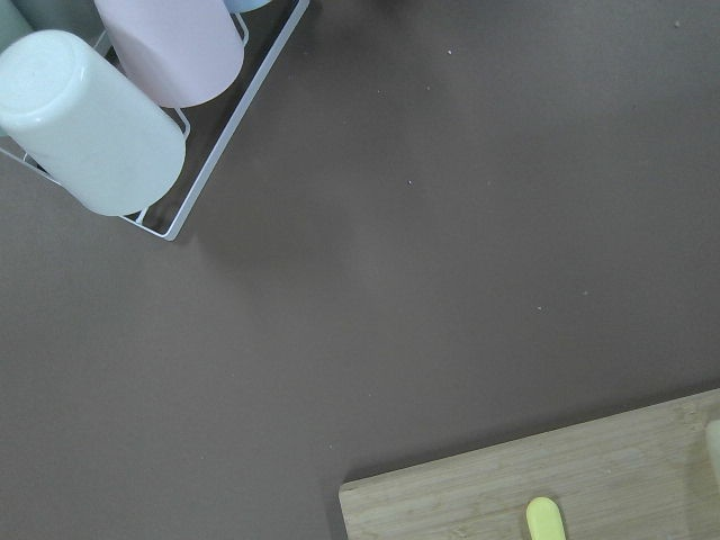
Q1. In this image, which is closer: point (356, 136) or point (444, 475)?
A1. point (444, 475)

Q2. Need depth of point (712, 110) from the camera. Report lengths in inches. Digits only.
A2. 15.7

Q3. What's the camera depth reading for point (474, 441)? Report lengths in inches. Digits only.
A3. 14.5

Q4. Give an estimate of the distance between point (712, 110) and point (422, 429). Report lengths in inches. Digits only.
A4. 12.9

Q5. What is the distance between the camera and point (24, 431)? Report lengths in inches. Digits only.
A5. 15.0

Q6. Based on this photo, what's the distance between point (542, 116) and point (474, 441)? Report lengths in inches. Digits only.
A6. 9.8

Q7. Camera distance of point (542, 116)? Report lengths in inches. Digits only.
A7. 15.9

